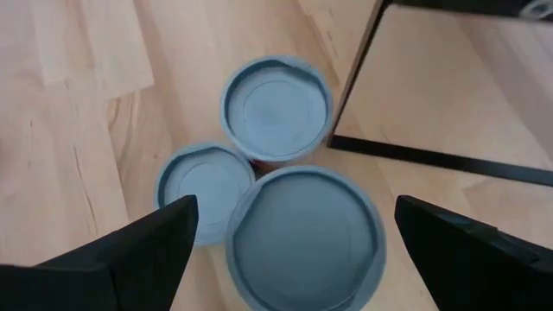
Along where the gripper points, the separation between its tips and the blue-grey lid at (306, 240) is 6 mm.
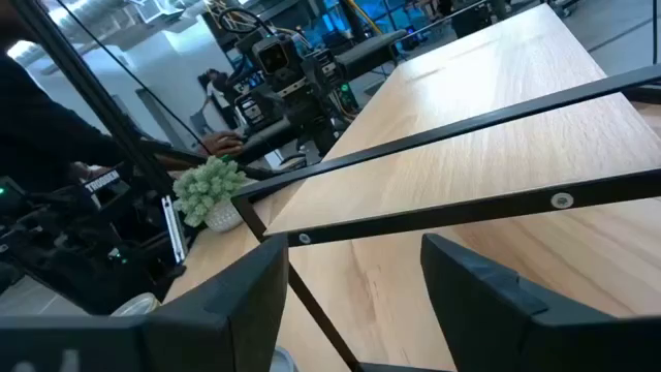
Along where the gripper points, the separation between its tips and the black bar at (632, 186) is 15 mm.
